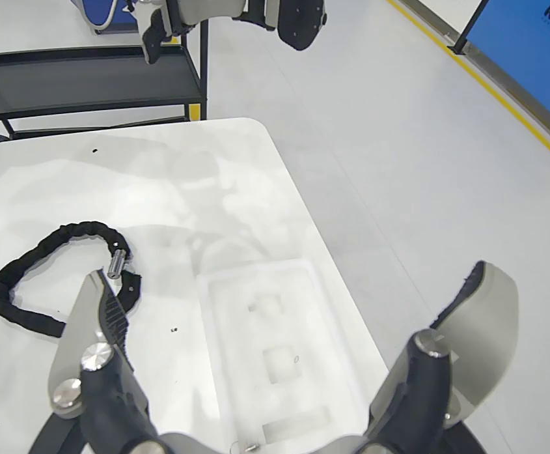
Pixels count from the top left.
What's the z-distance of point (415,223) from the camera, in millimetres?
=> 1469 millimetres
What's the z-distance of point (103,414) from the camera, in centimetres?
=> 6.6 centimetres
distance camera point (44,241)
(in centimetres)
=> 48.9 centimetres
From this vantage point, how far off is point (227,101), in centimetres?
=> 169.2 centimetres
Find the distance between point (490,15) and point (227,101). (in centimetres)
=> 223.9 centimetres
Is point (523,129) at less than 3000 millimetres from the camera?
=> Yes
